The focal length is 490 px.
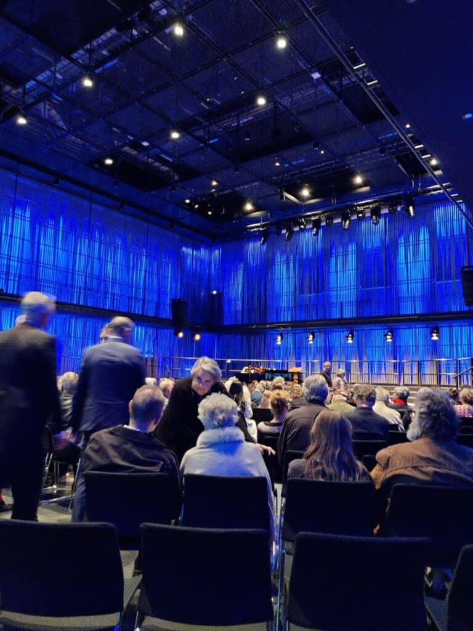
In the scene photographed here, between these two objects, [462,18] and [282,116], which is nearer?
[462,18]

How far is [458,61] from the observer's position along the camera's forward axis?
464 cm

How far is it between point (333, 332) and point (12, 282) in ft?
39.0

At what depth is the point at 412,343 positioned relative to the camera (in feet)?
59.2

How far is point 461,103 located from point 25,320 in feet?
16.2

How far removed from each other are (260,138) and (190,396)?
11.4 metres

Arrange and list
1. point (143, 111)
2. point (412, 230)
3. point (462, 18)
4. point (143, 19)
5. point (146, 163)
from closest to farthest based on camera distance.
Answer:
point (462, 18) → point (143, 19) → point (143, 111) → point (146, 163) → point (412, 230)

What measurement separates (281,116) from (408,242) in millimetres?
8153

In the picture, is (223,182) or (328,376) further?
(223,182)

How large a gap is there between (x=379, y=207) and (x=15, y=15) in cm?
1166

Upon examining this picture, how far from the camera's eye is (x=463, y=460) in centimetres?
315

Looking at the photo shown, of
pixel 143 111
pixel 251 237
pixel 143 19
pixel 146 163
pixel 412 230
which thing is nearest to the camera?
pixel 143 19

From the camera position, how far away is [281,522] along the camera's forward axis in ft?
11.6

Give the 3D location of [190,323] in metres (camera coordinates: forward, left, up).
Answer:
(21.56, 2.03, -0.36)

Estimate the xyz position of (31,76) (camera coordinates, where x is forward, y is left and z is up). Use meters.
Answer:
(10.91, 4.53, 5.28)

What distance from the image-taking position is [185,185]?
56.2ft

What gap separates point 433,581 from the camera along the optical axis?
3391 mm

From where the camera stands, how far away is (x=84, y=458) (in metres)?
3.26

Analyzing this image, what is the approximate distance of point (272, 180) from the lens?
16.6m

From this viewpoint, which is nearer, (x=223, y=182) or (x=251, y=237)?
(x=223, y=182)

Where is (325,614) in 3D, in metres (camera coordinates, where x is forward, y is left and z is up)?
(2.03, -0.37, -1.23)

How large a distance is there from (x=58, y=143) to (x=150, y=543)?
14.4m

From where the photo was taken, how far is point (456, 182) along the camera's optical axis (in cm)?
774
